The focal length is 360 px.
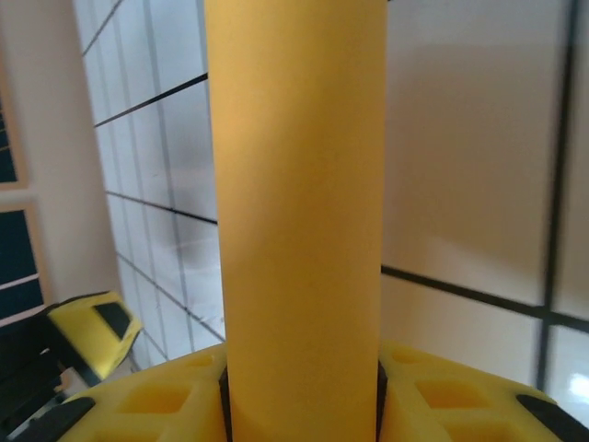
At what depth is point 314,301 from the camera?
0.064 m

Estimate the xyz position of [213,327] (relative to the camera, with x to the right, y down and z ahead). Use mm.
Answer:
(-68, 87, 309)

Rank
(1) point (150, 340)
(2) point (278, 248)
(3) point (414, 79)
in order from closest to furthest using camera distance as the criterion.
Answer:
(2) point (278, 248), (3) point (414, 79), (1) point (150, 340)

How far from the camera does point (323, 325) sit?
0.065m

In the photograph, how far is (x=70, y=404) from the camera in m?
0.063

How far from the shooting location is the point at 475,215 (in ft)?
0.373

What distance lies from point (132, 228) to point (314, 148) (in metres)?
0.474

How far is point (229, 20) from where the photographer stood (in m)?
0.061

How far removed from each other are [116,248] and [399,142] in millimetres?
576

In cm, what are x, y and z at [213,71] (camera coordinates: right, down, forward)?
(-1.4, -2.8, 6.5)

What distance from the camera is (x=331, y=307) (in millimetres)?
65

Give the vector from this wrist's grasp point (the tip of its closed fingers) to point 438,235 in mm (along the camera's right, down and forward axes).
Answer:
(48, -31, 32)

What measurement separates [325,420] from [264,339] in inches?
0.75

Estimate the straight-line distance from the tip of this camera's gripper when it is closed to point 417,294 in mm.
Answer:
63

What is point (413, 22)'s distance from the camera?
118mm

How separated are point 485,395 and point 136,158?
0.411m

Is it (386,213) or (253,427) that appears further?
(386,213)

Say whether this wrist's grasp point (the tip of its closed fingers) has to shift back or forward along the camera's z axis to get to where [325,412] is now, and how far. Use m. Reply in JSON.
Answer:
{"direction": "back", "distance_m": 0.026}

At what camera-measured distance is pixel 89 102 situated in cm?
56.9

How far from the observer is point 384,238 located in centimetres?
14.5

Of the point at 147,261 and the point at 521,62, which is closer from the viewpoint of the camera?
the point at 521,62

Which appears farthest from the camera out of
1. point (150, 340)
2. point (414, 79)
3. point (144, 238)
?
point (150, 340)

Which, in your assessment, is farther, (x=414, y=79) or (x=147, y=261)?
(x=147, y=261)

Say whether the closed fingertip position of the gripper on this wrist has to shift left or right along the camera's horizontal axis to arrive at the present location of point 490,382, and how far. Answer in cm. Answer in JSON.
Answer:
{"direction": "right", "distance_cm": 3.4}

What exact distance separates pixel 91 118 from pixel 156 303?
0.332 meters

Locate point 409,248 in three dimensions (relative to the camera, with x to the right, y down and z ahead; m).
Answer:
(0.043, 0.009, 0.136)

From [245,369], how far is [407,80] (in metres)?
0.106
